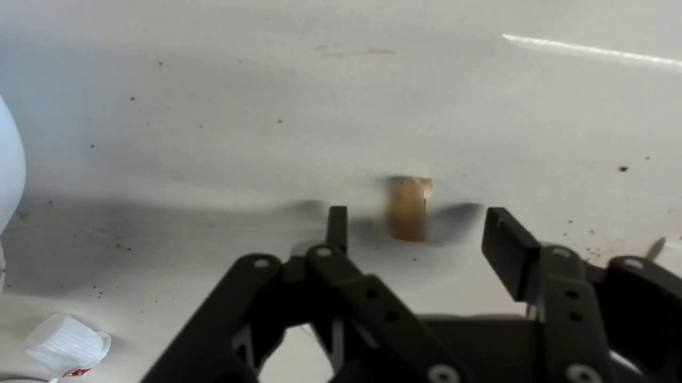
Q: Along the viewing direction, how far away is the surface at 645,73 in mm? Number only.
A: 136
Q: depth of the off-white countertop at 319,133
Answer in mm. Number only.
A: 154
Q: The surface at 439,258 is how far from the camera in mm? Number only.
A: 188
